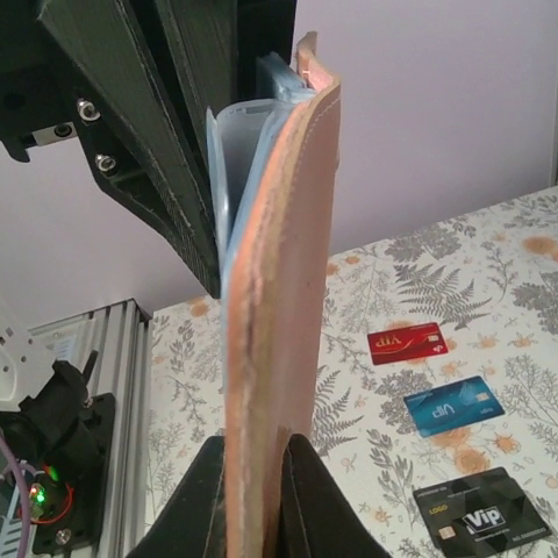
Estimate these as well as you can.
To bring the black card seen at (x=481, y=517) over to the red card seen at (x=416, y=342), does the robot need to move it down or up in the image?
up
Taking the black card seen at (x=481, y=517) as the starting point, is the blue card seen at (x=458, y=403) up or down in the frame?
up
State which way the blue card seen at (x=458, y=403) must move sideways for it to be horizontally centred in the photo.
left
